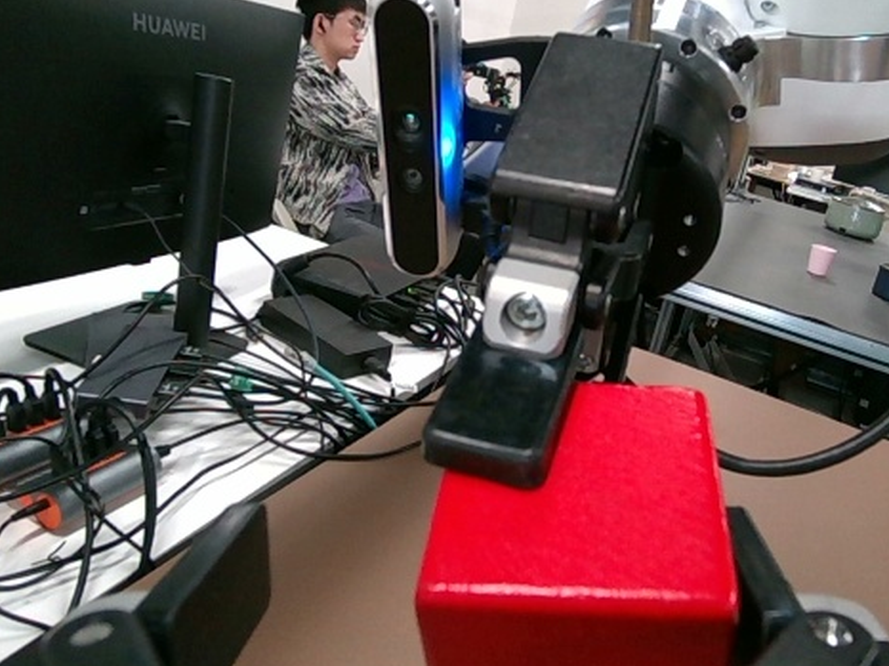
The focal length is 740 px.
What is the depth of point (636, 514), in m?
0.14
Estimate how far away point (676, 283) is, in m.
0.29
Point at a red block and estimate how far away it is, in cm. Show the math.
Pixel: (590, 581)
Endpoints: (430, 537), (727, 537)
Span in pixels = 727 - 430 = 297 px
Real span ≈ 5.5 cm
Distance from the camera = focal length * real span / span in pixels = 740 * 5.5 / 297 = 13.7 cm
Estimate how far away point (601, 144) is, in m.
0.19
